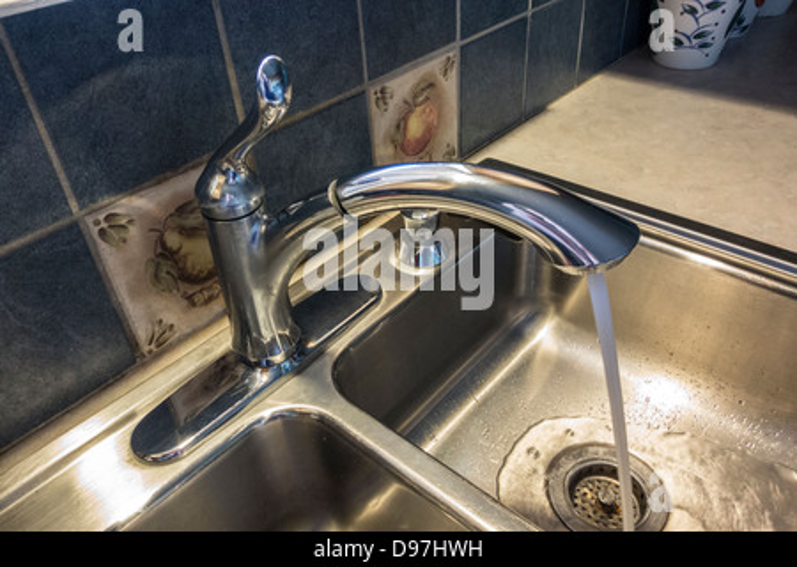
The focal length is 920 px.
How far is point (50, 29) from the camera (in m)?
0.553
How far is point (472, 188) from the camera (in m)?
0.566
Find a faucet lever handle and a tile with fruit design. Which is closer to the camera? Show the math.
Faucet lever handle: at (234, 155), depth ~ 58.1 cm
Tile with fruit design: at (158, 261), depth ~ 66.1 cm
Comparison: 58.1 < 66.1
Closer: faucet lever handle
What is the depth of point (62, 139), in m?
0.580
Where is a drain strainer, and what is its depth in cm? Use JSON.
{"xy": [599, 491], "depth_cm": 77.6}
